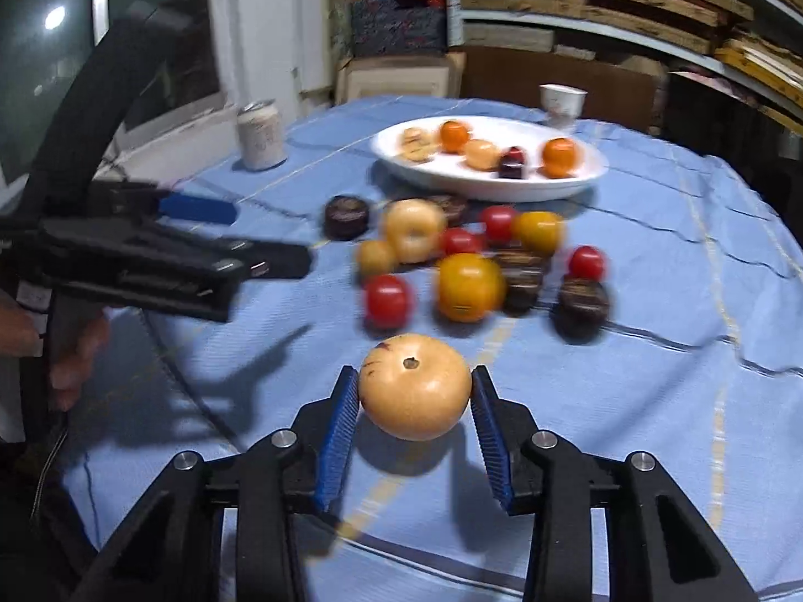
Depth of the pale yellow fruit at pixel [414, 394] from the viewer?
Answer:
~0.105 m
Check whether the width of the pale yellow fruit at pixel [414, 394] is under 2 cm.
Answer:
No
